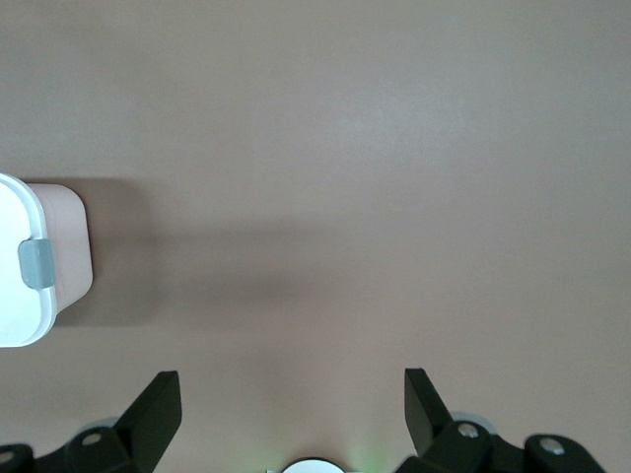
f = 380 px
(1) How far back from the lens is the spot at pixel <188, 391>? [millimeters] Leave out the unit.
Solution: 690
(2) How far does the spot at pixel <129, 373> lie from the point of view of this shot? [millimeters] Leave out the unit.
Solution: 687
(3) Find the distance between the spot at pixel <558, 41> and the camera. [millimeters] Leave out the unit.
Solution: 561
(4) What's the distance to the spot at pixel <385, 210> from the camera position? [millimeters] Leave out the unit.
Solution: 617
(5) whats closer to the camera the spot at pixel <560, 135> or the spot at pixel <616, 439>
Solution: spot at pixel <560, 135>
